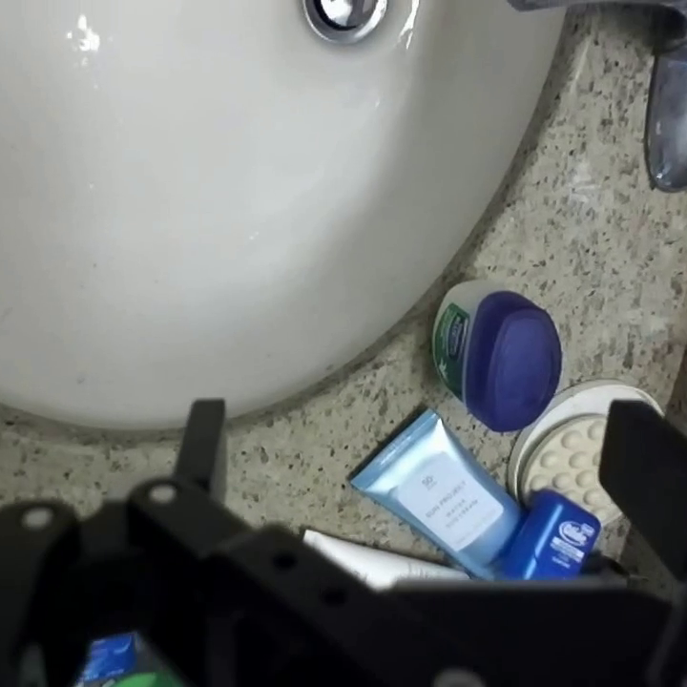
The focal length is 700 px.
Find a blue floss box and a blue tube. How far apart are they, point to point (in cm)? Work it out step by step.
Blue floss box: pixel (551, 536), depth ≈ 34.2 cm
Blue tube: pixel (447, 491), depth ≈ 33.9 cm
Gap across the image ≈ 5.7 cm
Depth gap = 34.2 - 33.9 = 0.3 cm
Straight-line distance = √(gap across the image² + depth gap²) = √(5.7² + 0.3²) = 5.7 cm
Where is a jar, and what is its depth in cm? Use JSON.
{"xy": [511, 361], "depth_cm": 27.2}
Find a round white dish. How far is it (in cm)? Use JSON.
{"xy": [571, 448], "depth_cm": 34.7}
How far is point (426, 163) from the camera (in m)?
0.301
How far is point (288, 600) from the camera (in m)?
0.084
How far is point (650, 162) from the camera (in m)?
0.308
